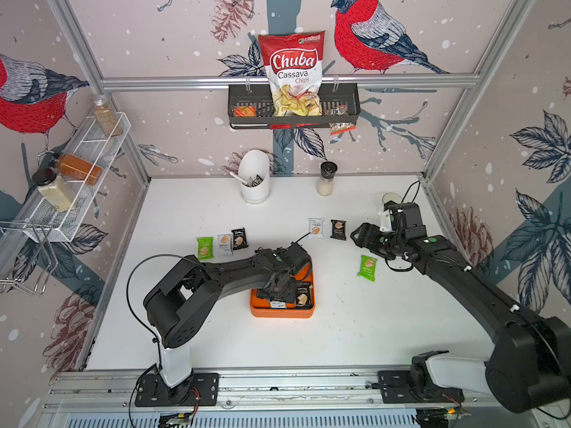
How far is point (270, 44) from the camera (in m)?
0.80
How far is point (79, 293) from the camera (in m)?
0.87
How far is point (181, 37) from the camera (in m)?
0.87
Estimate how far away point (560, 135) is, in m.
0.70
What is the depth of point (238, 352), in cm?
81.9
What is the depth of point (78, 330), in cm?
85.2
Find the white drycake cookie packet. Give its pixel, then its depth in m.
(316, 224), 1.061 m
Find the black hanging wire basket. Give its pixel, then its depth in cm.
(249, 105), 94.1 cm
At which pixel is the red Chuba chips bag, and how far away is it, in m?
(294, 61), 0.820 m
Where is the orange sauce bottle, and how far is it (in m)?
(72, 165), 0.731 m
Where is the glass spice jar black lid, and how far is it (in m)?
(325, 185), 1.135 m
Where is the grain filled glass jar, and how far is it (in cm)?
(111, 126), 86.4 cm
